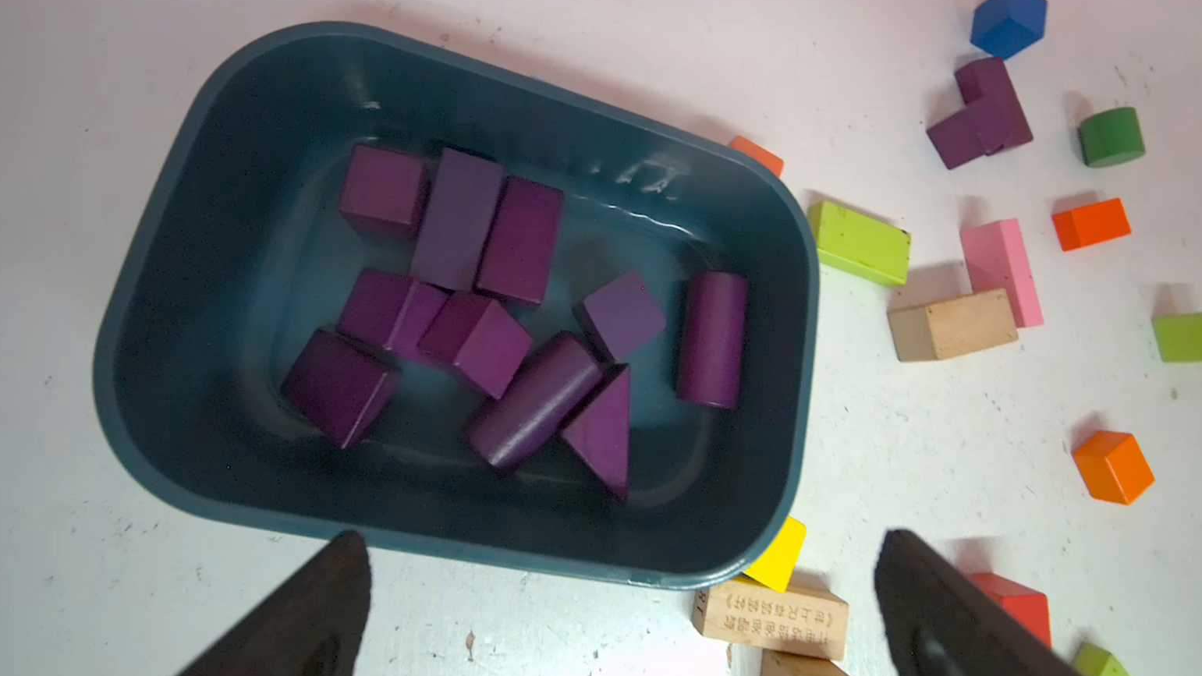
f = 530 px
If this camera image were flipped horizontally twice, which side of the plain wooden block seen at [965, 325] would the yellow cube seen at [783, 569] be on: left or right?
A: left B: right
A
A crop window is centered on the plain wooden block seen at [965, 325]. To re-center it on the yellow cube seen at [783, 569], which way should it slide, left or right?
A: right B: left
B
